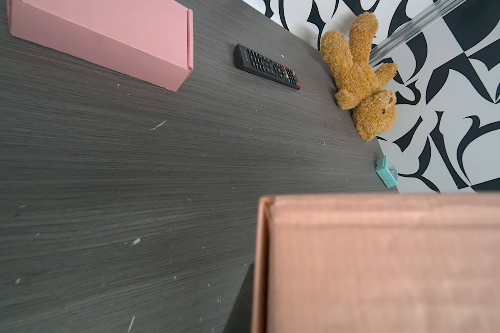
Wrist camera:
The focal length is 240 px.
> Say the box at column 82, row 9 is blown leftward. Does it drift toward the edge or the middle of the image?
The edge.
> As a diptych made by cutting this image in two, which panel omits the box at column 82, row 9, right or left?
Right.
